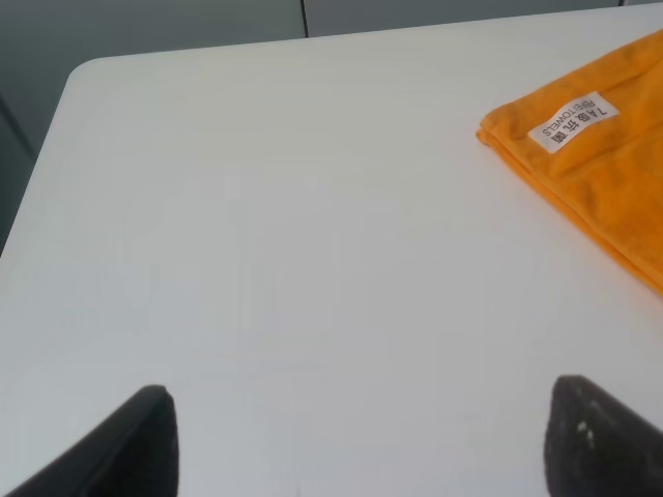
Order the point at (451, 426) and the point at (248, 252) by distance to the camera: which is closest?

the point at (451, 426)

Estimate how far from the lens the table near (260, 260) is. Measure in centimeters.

approx. 47.5 centimeters

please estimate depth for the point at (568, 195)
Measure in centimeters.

approx. 47.2 centimeters

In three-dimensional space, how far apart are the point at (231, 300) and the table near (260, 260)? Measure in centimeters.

approx. 4.0 centimeters

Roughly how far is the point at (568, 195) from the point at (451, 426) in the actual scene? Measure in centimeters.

approx. 20.1 centimeters

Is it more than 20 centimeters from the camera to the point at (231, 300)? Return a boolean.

true

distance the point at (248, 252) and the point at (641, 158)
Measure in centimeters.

approx. 30.8 centimeters

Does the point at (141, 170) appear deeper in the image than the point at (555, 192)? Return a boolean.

true

